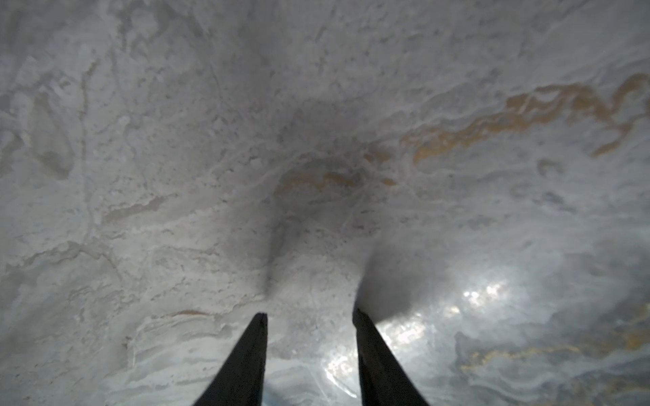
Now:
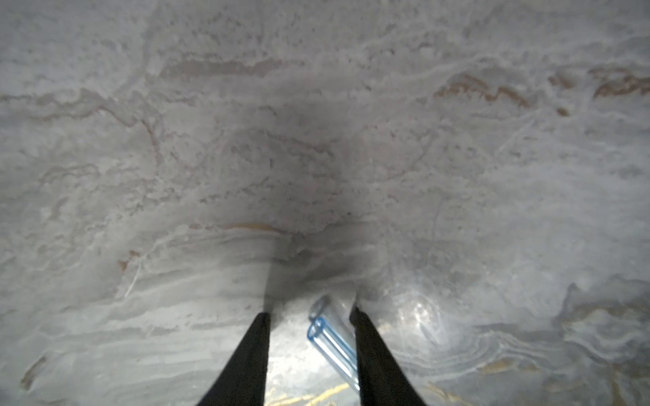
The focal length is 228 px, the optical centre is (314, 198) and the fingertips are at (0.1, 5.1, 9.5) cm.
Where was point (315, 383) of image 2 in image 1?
out of view
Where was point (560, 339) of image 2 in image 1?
[465, 384]
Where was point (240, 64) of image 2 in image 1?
[140, 205]
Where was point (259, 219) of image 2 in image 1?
[189, 307]
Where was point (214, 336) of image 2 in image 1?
[191, 389]
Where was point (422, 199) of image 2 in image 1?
[295, 277]
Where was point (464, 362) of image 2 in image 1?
out of view
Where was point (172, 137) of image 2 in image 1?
[121, 261]
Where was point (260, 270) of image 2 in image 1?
[202, 342]
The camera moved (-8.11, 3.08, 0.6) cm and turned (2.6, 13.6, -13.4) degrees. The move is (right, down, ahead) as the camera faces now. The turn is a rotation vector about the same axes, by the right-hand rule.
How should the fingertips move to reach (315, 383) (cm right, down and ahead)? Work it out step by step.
In image 1: out of view, so can't triangulate
Depth by eye ≈ 10.2 cm
Right of the camera ≈ 0.0 cm
Down from the camera ≈ 7.8 cm
From the fingertips = (right, down, depth) - fingertips = (0.0, 7.8, 10.2) - (0.1, 5.1, 9.5) = (-0.1, 2.7, 0.7) cm
Between the fingers? no
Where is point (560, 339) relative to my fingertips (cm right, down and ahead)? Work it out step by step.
In image 1: (465, 384)
Lens distortion: small
With the camera's turn undone = (465, 384) rotated by (-2.6, -13.6, 13.4) degrees = (358, 405)
Disparity in x = 358 - 560 = -202 px
Pixels from centre = 358 - 314 = 44 px
Depth = (focal length × move right - pixels from centre × move ahead) / disparity = (228 × (-8.11) - 44 × 0.6) / (-202) = (-1849.08 - 26.4) / (-202) = -1875.48 / (-202) = 9.3 cm
Right of the camera ≈ 10.1 cm
Down from the camera ≈ 5.4 cm
From the fingertips = (right, down, depth) - fingertips = (10.1, 5.4, 9.3) - (0.1, 5.1, 9.5) = (10.0, 0.3, -0.2) cm
Between the fingers? no
